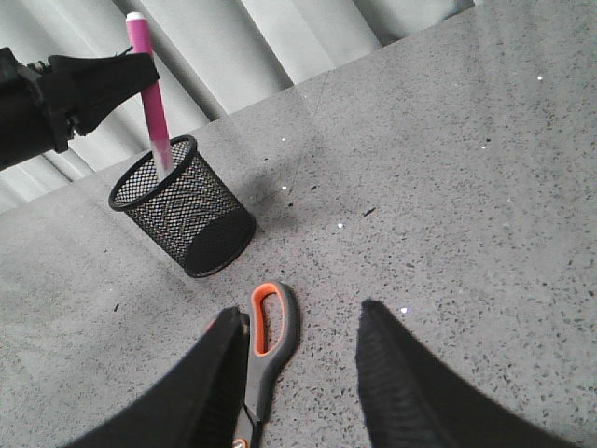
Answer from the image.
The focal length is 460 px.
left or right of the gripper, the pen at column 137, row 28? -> left
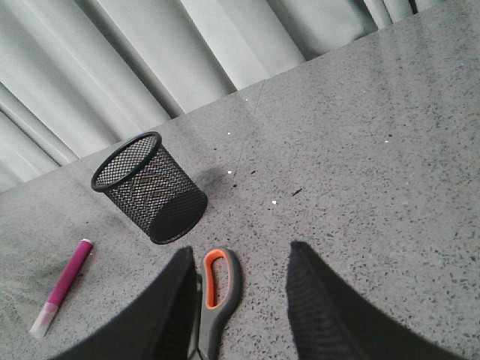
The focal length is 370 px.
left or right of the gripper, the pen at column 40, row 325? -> left
